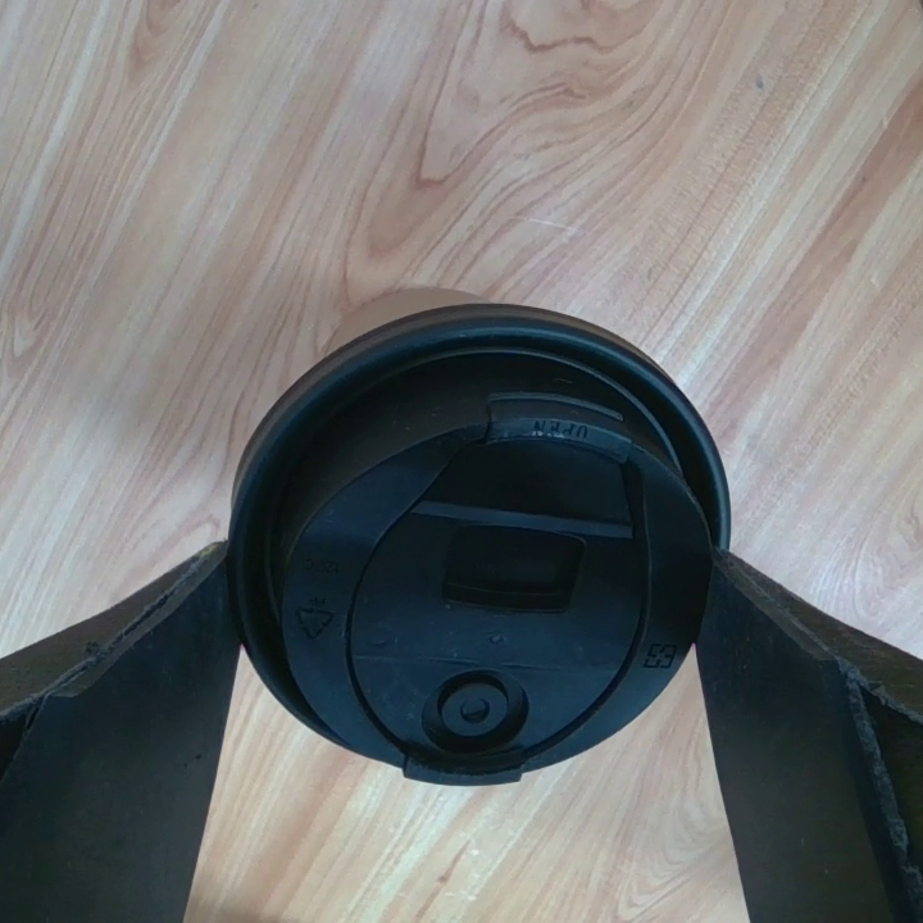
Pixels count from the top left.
[request] the black lid located at <482, 549> how wide
I need it in centimetres. Roughly is fine. Write numbers in words.
[reply] Eight centimetres
